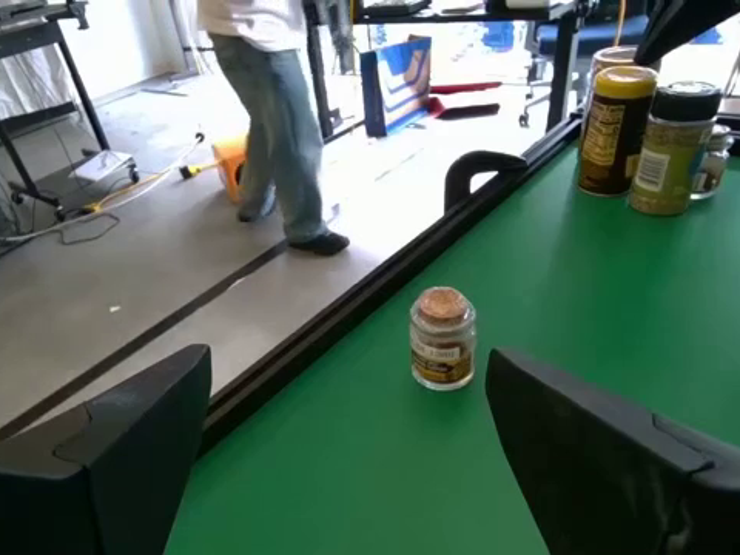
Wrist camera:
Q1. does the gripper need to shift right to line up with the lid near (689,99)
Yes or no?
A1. yes

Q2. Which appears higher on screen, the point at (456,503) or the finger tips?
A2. the finger tips

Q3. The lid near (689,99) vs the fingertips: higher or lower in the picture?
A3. higher

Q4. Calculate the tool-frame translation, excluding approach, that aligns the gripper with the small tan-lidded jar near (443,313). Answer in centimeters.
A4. 7.1cm right / 6.4cm down

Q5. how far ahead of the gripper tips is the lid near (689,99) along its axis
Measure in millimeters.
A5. 318mm

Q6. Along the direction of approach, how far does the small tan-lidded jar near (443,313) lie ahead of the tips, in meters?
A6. 0.177m

